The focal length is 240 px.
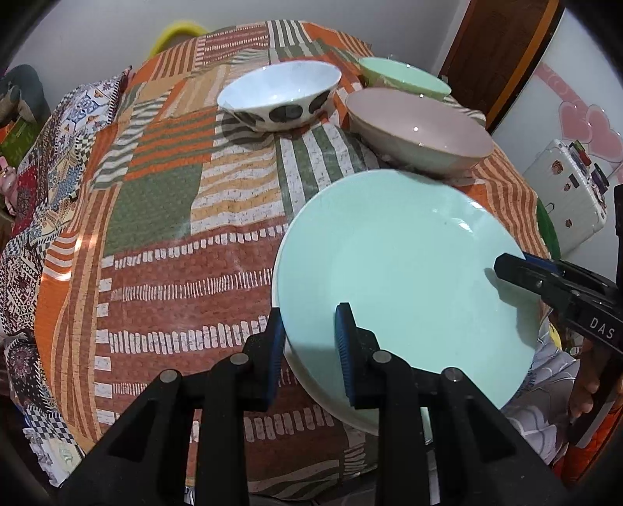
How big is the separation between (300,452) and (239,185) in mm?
217

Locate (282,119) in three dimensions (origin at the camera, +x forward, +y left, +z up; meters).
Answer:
(0.212, 0.029, 0.132)

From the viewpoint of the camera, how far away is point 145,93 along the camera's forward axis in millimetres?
350

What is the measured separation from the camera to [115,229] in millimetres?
185

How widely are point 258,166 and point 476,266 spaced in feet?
0.70

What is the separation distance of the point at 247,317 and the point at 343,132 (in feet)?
0.62

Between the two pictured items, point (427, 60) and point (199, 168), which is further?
point (427, 60)

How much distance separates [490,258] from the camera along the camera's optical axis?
0.16m

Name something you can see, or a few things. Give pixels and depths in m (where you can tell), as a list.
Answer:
- pink bowl (419,129): 0.240 m
- mint green plate (405,280): 0.150 m
- round table (156,202): 0.201 m
- green bowl (403,76): 0.301 m
- white case (565,199)
- dark door (502,43)

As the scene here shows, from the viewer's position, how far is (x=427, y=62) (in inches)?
60.15

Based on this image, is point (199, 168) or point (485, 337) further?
point (199, 168)

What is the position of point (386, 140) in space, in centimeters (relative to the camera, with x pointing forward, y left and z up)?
(17.0, -5.9, 8.9)

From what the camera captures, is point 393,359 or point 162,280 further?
point 162,280

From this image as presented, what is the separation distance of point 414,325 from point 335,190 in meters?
0.11

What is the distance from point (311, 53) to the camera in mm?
374

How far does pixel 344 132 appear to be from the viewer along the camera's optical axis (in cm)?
21.4

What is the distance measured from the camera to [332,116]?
0.23 meters

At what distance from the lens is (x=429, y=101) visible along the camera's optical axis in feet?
0.76
